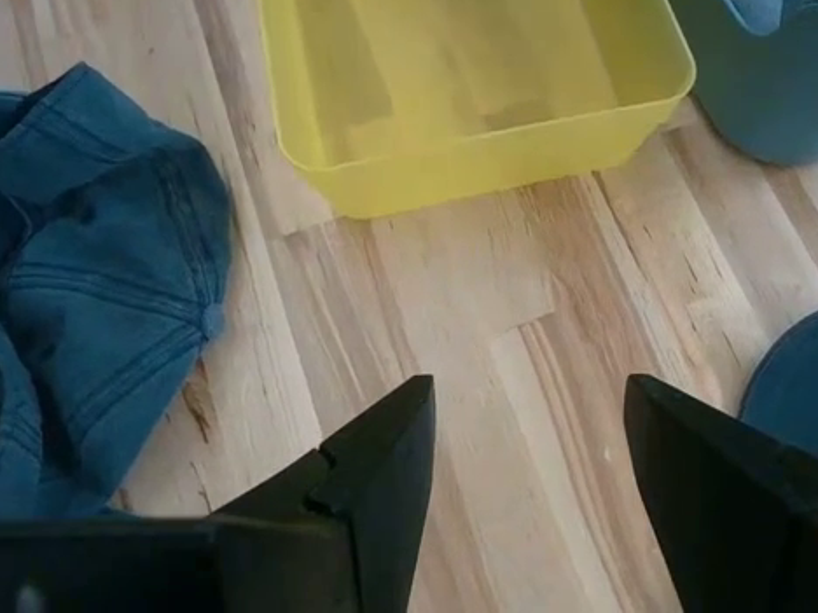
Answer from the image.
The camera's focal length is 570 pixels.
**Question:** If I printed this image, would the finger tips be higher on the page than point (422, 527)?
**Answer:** Yes.

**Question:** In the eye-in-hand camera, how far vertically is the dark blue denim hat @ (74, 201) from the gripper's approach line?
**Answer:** 0.2 inches up.

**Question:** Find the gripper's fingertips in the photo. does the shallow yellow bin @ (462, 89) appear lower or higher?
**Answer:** In the photo, the shallow yellow bin @ (462, 89) appears higher than the gripper's fingertips.

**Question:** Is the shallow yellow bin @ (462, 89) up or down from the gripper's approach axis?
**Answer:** You'd move up.

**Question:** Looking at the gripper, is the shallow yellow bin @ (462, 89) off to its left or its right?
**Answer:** Left for the shallow yellow bin.

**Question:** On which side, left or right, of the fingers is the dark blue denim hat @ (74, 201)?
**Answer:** Left, I think.

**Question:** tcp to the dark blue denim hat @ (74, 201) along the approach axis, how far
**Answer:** Still 6.7 inches.

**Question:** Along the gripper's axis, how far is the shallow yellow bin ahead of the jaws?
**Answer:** Estimated 9.8 inches.

